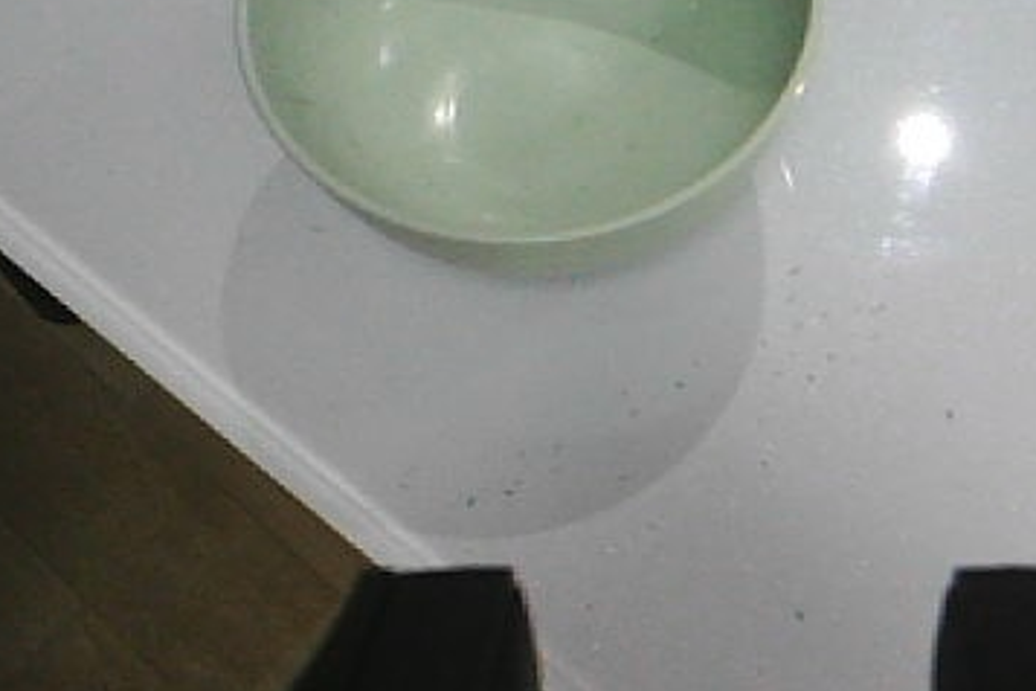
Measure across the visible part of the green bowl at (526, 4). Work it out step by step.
Real size: about 12.7 cm
Opposite edges: (239, 11), (811, 11)
Size in the image = 811 - 239 = 572 px
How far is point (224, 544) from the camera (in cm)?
111.0
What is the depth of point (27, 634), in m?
1.08
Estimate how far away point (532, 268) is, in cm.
31.4
